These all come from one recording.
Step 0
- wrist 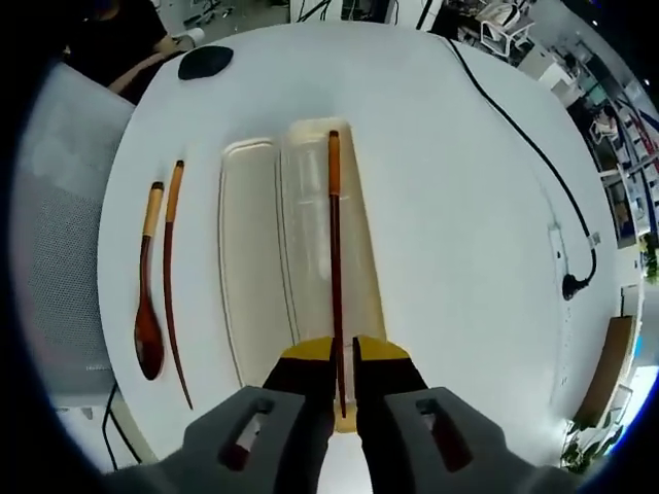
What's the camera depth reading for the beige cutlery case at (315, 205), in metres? 0.161 meters
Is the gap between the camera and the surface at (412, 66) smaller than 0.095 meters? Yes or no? No
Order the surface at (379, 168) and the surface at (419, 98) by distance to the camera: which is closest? The surface at (379, 168)
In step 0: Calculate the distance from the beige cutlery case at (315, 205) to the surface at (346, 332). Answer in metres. 0.095 meters
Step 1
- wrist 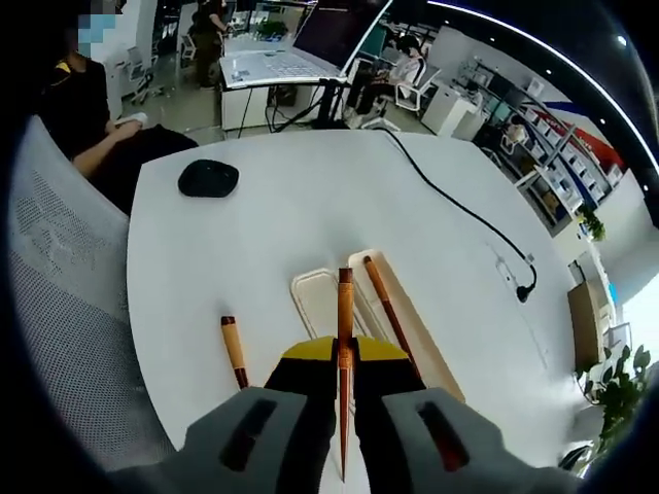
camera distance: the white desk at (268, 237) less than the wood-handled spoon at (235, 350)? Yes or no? No
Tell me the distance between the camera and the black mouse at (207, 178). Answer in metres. 0.259 meters
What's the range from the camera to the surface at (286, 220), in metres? 0.287 meters
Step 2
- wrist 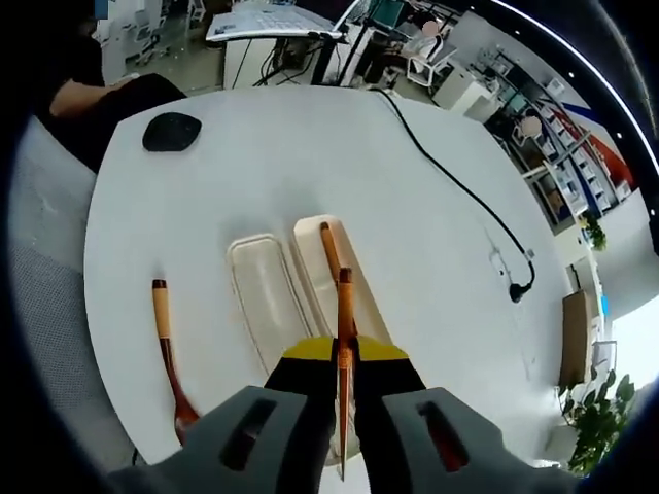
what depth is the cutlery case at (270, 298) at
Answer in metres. 0.184 meters
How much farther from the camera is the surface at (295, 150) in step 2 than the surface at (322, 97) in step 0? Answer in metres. 0.078 meters
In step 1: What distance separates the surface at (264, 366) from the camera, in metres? 0.179 meters
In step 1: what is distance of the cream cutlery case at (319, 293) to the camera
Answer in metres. 0.239 meters
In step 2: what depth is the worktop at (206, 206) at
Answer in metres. 0.200 meters
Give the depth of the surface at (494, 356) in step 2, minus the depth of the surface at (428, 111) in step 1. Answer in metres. -2.596 meters
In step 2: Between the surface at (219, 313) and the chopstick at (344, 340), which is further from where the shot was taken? The surface at (219, 313)
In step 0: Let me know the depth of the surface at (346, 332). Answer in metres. 0.141 meters
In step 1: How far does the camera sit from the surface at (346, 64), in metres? 0.359 meters
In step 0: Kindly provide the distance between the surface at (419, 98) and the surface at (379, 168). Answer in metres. 0.126 meters
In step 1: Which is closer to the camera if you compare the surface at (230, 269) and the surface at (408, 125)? The surface at (230, 269)
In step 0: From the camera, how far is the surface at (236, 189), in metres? 0.163 meters
